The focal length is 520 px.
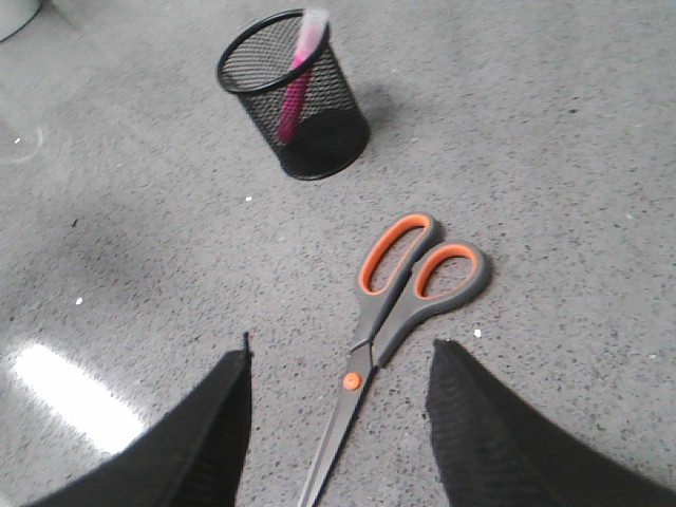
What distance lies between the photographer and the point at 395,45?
489mm

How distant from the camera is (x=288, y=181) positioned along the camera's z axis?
0.426 meters

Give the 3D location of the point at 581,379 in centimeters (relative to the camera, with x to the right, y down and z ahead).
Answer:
(11.8, 6.8, 25.8)

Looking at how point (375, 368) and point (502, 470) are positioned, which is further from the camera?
point (375, 368)

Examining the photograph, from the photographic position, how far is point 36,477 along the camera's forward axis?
34.0 cm

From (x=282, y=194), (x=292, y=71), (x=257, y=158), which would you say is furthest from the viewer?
(x=257, y=158)

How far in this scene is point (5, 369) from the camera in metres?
0.413

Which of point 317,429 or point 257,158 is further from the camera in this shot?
point 257,158

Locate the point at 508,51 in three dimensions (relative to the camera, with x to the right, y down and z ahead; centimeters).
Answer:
(13.7, -15.7, 42.7)

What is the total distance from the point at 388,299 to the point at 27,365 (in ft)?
0.966

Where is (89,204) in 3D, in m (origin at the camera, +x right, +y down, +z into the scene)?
(-0.249, -0.038, 0.513)

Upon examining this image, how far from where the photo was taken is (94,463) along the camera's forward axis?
1.087 feet

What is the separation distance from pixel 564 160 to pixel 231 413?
0.309 m

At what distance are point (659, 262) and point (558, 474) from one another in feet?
0.842

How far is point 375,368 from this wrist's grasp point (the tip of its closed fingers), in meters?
0.186

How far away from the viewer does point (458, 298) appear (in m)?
0.296

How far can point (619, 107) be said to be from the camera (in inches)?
13.82

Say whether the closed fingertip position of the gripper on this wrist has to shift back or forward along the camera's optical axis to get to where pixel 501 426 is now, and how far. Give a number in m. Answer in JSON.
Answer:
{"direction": "back", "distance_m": 0.038}

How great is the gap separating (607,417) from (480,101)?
0.816 feet

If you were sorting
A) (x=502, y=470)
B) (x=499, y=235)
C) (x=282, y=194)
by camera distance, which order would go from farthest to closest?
(x=282, y=194) > (x=499, y=235) > (x=502, y=470)

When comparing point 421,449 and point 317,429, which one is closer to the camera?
point 421,449

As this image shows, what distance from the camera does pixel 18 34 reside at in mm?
934

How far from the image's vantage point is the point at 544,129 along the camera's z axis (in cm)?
36.2

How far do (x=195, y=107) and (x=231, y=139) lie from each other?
0.093m

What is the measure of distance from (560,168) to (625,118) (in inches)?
2.22

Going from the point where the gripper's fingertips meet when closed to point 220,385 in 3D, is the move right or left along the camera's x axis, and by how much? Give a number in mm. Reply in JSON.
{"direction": "left", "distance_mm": 23}

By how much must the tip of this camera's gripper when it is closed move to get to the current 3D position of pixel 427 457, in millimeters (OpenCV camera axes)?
(42, 77, 145)
